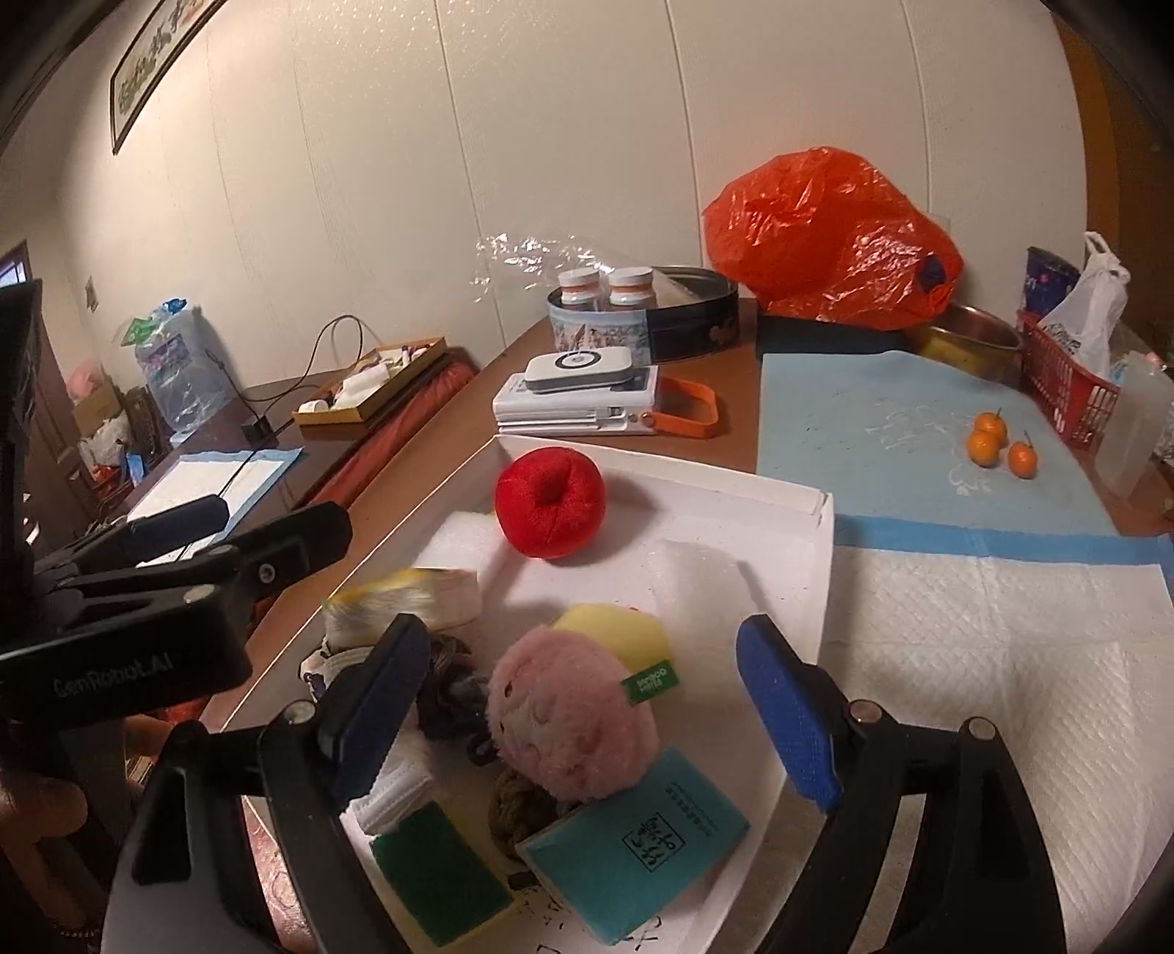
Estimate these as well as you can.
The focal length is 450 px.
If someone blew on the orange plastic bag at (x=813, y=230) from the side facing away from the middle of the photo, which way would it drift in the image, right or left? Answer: left
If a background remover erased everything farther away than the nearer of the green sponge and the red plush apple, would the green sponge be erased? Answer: no
